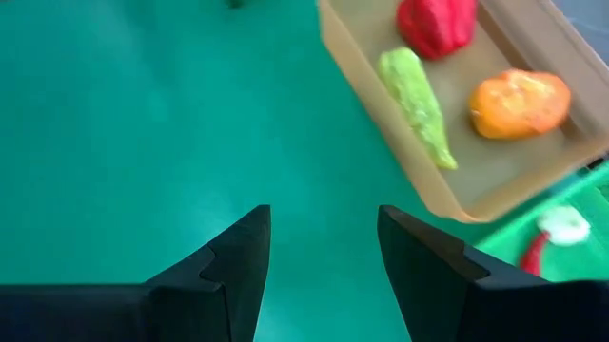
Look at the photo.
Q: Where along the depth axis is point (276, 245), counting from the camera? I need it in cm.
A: 28cm
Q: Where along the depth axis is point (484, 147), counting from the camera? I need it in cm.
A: 31cm
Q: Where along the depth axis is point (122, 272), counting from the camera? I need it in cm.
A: 28cm
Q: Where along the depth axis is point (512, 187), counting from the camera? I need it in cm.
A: 28cm
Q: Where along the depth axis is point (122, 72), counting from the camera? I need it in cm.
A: 32cm
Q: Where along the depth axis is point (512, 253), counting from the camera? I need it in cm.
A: 28cm
